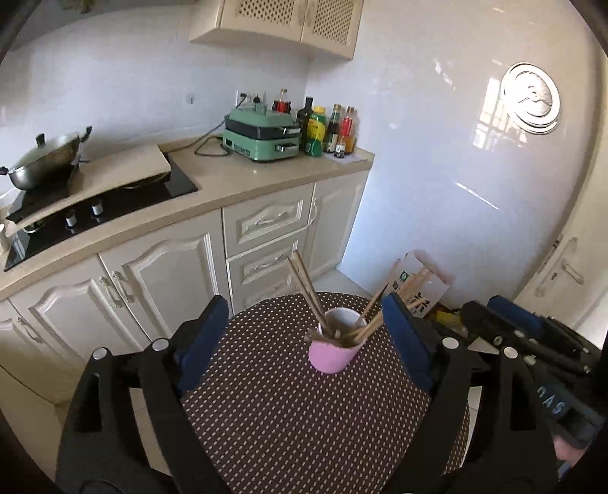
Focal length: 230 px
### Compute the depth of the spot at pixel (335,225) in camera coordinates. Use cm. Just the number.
122

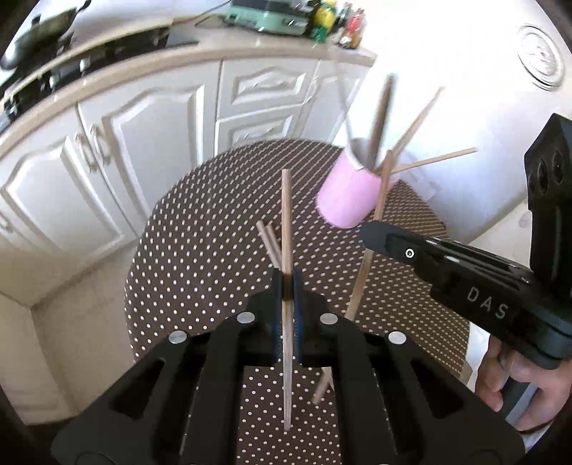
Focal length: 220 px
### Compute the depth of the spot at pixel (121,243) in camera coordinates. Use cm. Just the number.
74

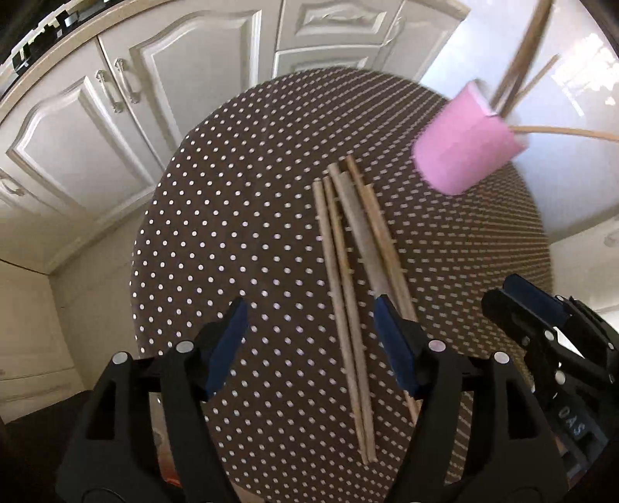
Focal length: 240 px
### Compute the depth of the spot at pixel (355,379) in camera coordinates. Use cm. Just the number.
16

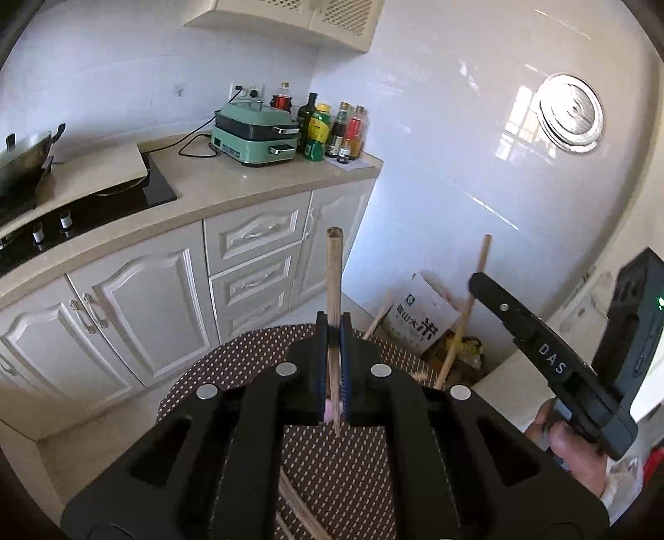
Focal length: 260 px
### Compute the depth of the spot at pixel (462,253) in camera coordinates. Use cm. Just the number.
98

